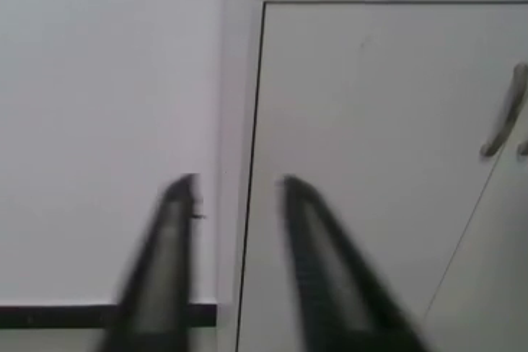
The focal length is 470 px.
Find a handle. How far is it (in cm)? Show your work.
Location: (489, 149)
Endpoints: (489, 156), (527, 64)
Apparent span = sqrt((527 - 489)^2 + (156 - 64)^2) = 100 px
Actual span: about 9.9 cm
Depth = focal length * actual span / apparent span = 470 * 9.9 / 100 = 46.5 cm
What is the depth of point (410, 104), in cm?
46.6
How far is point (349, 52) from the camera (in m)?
0.428
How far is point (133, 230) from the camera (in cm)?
93.5
